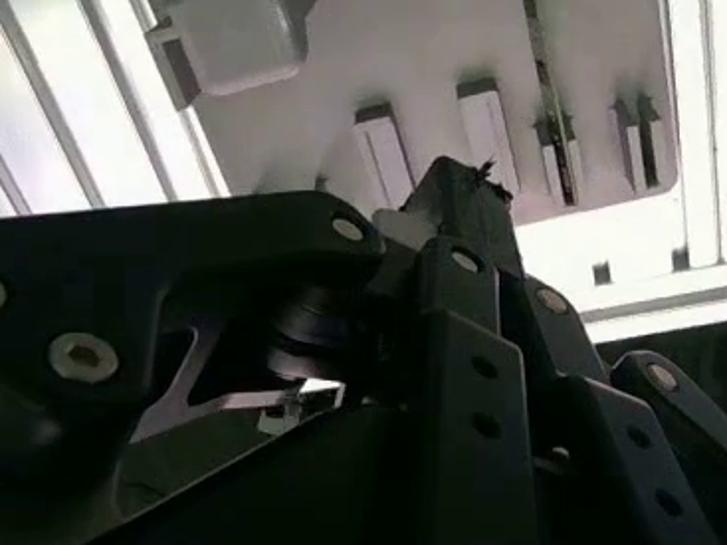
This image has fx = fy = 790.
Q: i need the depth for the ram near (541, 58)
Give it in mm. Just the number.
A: 330
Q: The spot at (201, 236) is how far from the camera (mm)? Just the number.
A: 97
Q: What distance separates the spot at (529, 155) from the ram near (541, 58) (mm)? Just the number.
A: 45
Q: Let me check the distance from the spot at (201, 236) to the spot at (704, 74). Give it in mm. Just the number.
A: 306
